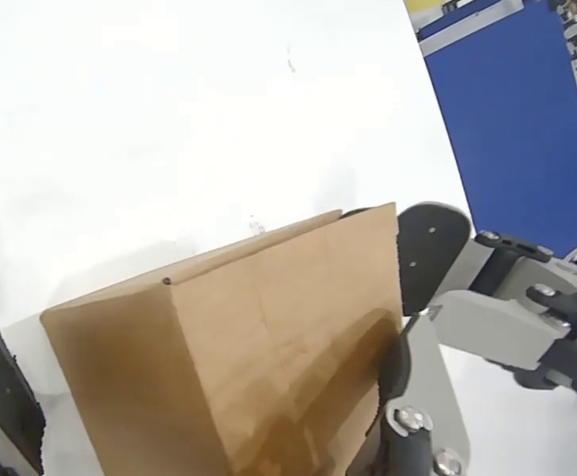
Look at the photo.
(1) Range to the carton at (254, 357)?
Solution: 9.2 centimeters, roughly.
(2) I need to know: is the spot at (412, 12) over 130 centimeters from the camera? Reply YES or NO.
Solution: YES
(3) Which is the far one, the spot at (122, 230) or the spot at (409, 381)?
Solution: The spot at (122, 230) is further away.
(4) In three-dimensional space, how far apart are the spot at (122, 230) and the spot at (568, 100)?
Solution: Just about 107.3 centimeters.
